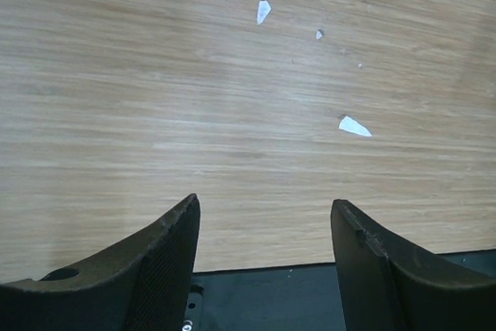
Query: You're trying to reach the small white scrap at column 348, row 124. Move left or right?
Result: right
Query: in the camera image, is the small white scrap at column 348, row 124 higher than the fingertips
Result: yes
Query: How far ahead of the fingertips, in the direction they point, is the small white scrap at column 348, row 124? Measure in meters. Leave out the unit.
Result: 0.144
